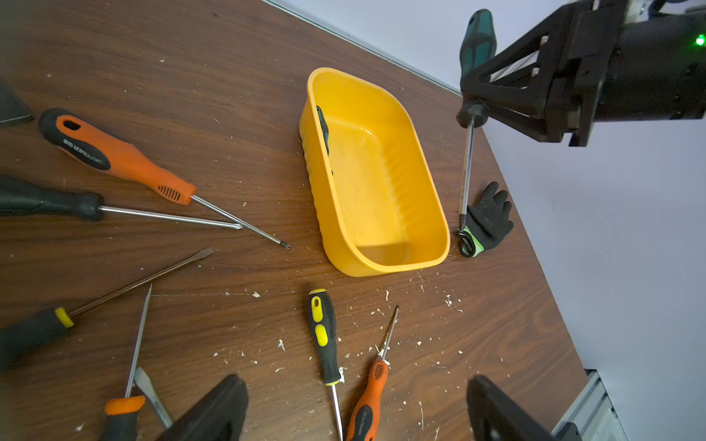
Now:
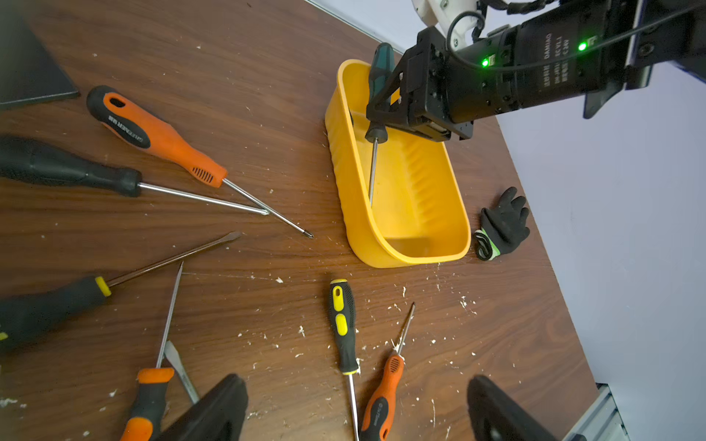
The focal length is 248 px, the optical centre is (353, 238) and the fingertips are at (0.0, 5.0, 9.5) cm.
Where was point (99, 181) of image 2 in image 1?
[56, 208]
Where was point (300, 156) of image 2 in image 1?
[274, 166]
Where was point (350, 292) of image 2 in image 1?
[330, 301]
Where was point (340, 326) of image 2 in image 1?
[320, 336]
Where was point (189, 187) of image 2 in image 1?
[156, 207]
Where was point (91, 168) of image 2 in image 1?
[46, 195]
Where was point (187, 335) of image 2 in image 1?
[159, 359]
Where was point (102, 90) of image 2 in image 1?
[54, 113]
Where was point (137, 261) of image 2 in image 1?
[102, 287]
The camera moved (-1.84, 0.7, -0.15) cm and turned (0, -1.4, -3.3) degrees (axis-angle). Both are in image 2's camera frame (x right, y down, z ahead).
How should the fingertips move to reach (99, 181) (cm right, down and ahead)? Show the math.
In image 1: (56, 208)
Lens distortion: small
Without the rotation = (56, 208) rotated by (0, 1.4, 3.3) degrees = (72, 192)
Disparity in x = 72 - 99 = -27 px
Pixels from centre = 72 - 353 = -281 px
Depth = (focal length * move right - pixels from centre * move ahead) / disparity = (248 * (-1.84) - (-281) * (-0.15)) / (-27) = (-456.32 - 42.15) / (-27) = -498.47 / (-27) = 18.5 cm
Right of the camera ~ -19.0 cm
Down from the camera ~ -4.0 cm
Offset = (right, down, depth) - fingertips = (-19.0, -4.0, 18.5) - (0.0, 5.0, 9.5) = (-19.0, -9.0, 9.0) cm
Between the fingers? no
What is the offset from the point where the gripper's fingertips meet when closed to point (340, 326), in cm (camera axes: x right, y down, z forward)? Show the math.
In image 1: (320, 336)
Lens distortion: small
Without the rotation = (320, 336) rotated by (0, 1.4, 3.3) degrees = (321, 334)
Disparity in x = 321 - 340 = -19 px
Pixels from centre = 321 - 353 = -32 px
Depth = (focal length * move right - pixels from centre * move ahead) / disparity = (248 * (-1.84) - (-32) * (-0.15)) / (-19) = (-456.32 - 4.8) / (-19) = -461.12 / (-19) = 24.3 cm
Right of the camera ~ -1.3 cm
Down from the camera ~ 8.0 cm
Offset = (right, down, depth) - fingertips = (-1.3, 8.0, 24.3) - (0.0, 5.0, 9.5) = (-1.3, 3.0, 14.8) cm
Between the fingers? no
